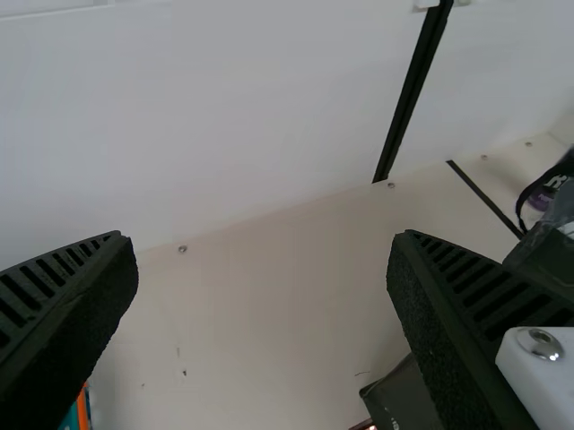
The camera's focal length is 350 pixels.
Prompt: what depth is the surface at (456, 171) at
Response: It's 77.1cm away.

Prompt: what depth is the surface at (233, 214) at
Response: It's 63.9cm away.

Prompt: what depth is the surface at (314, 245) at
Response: It's 63.9cm away.

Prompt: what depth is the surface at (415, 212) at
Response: It's 69.5cm away.

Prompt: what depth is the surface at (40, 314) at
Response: It's 7.6cm away.

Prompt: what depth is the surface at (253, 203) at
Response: It's 63.9cm away.

